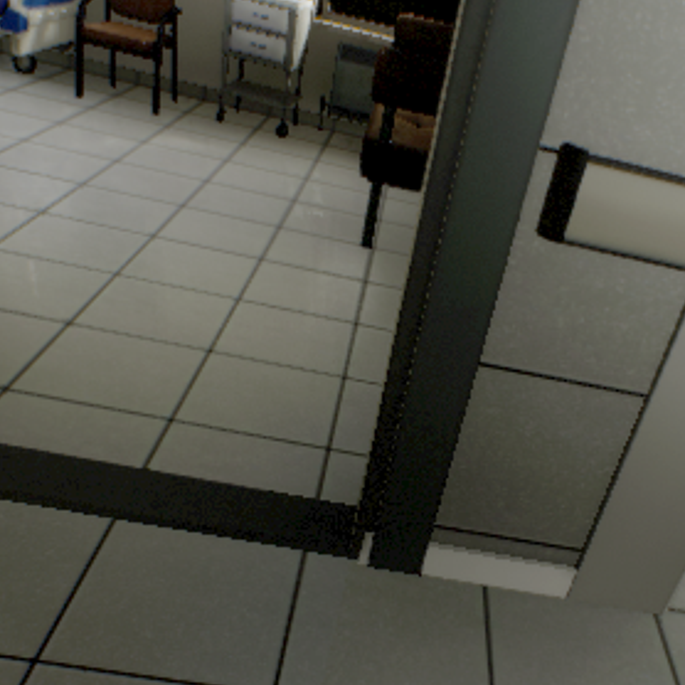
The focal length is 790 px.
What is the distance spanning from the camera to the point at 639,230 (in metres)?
1.60

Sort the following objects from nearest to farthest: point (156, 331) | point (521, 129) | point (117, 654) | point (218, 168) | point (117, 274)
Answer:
point (521, 129), point (117, 654), point (156, 331), point (117, 274), point (218, 168)

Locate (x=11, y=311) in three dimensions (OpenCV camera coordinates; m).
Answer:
(-1.16, -0.08, 3.06)

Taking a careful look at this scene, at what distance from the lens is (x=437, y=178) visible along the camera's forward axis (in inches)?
65.2

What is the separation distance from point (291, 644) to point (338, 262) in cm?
253

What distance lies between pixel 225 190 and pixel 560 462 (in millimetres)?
3287

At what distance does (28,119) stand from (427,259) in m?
4.23

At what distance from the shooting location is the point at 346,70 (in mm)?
6317

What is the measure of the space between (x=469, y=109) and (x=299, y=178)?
376 centimetres

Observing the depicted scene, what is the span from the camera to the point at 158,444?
2.45 meters

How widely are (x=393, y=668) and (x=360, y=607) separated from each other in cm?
21

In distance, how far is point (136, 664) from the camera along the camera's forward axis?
1701 millimetres

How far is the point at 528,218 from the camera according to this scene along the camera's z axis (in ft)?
5.47

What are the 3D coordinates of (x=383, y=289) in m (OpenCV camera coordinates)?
(0.21, -0.23, 3.87)

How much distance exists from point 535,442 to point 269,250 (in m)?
2.42

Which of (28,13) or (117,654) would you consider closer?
(117,654)

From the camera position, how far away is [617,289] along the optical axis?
1707mm

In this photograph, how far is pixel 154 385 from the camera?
9.03ft

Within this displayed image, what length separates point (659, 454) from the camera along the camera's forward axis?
1838 mm

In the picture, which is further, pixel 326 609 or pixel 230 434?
pixel 230 434

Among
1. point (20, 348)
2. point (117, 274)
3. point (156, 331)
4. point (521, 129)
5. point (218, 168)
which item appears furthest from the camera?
point (218, 168)

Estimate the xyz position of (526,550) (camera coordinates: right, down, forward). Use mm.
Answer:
(500, 567, 2034)

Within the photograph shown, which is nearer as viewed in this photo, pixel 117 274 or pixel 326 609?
pixel 326 609
